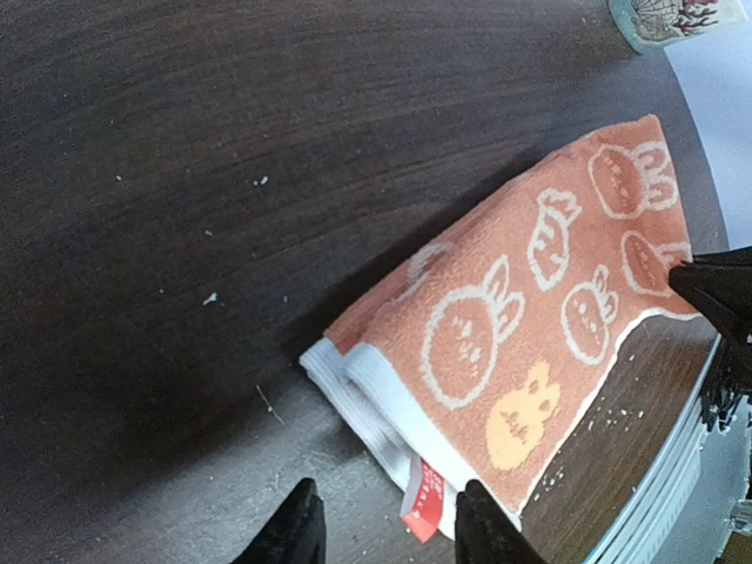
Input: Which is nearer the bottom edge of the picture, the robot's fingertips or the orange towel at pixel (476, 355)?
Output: The robot's fingertips are nearer the bottom of the picture than the orange towel at pixel (476, 355).
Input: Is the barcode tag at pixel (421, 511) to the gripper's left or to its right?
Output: Right, judging by the image.
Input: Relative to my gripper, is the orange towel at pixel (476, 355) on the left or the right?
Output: Right, judging by the image.
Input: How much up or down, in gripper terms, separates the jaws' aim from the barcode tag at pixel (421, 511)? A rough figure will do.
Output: Target offset 29 mm down.
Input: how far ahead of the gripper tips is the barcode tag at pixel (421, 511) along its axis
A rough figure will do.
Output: 15 mm from the fingertips.
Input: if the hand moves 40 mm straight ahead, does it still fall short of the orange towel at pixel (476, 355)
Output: yes
